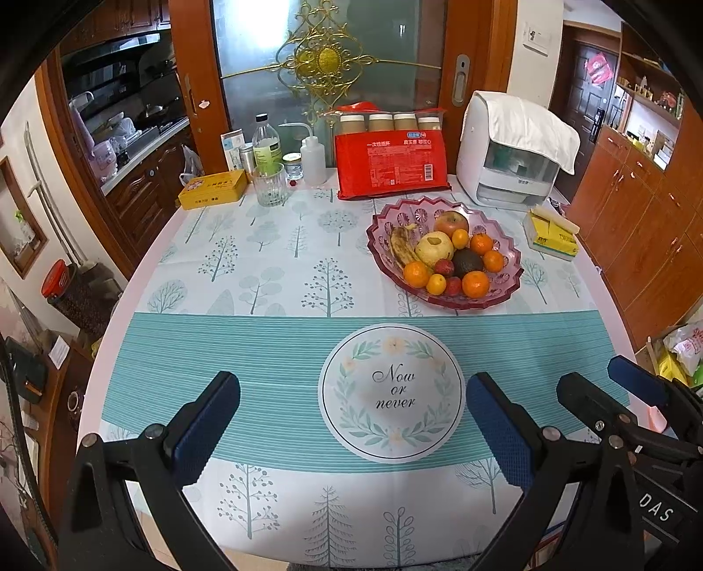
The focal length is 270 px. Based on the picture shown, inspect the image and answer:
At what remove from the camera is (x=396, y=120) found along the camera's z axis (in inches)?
20.94

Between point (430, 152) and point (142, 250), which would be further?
point (142, 250)

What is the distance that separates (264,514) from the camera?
242 millimetres

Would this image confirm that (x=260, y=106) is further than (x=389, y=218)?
Yes

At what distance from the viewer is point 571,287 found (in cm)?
45.2

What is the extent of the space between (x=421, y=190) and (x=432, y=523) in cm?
69.6

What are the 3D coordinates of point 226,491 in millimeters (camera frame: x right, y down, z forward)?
(-159, 250, 256)

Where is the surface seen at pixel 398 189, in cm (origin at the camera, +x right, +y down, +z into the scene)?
(11.5, -25.8, 59.8)

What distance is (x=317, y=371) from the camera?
36.4cm

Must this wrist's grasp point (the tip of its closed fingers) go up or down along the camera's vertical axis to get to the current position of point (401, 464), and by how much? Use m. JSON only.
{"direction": "down", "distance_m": 0.172}

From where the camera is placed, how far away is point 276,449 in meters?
0.297

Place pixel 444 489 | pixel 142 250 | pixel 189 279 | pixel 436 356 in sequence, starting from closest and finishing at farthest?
pixel 444 489, pixel 436 356, pixel 189 279, pixel 142 250

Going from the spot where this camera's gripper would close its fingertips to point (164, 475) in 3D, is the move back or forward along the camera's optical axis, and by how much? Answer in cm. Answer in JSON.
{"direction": "back", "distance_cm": 8.3}

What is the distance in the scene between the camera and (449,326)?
16.03 inches

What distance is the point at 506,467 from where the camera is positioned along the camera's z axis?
6.7cm

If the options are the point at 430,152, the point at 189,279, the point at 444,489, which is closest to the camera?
the point at 444,489

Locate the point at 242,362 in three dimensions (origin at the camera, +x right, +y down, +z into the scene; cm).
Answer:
(-15.9, 9.6, 37.0)

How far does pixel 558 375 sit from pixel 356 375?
0.341m

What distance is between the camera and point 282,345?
38.9 cm

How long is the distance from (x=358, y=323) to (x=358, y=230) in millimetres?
222

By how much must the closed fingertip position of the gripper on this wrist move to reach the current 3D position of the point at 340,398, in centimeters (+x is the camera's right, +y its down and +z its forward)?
(-1.2, 9.9, 21.1)

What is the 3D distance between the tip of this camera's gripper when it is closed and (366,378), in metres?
0.241

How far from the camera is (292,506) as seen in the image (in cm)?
25.2

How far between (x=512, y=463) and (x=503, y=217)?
675 millimetres

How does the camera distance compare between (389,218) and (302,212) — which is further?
(302,212)

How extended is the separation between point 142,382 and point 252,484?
25.3 centimetres

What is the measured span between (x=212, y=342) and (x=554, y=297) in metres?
0.644
